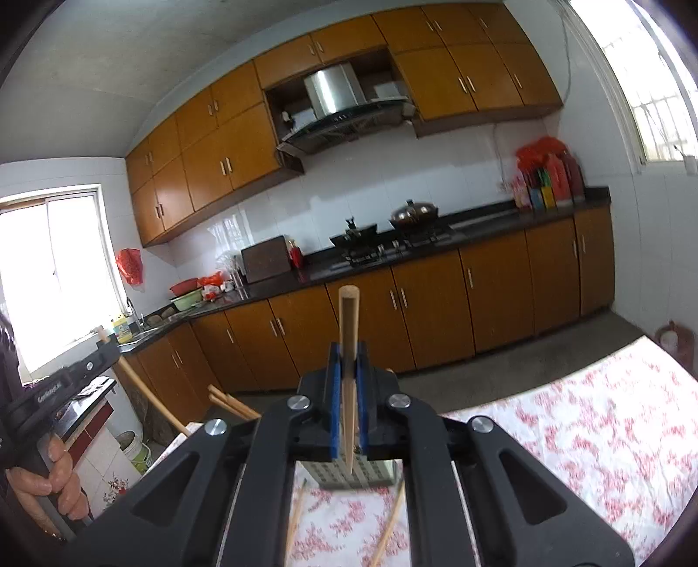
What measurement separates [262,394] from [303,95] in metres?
2.31

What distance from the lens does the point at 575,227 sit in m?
1.12

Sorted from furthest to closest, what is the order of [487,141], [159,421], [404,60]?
[487,141]
[159,421]
[404,60]

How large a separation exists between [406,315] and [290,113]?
172.5cm

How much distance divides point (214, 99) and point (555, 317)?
2.78m

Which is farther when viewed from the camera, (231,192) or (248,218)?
(248,218)

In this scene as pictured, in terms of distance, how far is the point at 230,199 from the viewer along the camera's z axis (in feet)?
6.01

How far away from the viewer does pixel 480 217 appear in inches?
67.82

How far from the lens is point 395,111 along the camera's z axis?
136.4cm

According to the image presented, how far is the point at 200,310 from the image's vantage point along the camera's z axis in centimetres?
178.3

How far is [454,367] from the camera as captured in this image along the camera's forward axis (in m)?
1.51

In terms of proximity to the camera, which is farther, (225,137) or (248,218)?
(248,218)

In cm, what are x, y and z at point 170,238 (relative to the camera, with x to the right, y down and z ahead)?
(-171.6, -44.7, 216.2)

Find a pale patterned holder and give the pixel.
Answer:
(355, 475)

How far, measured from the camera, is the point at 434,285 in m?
1.38

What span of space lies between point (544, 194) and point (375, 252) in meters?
1.27

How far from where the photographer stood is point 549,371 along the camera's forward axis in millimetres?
1087

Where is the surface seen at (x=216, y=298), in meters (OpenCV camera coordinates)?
(-1.055, 0.116, 1.972)
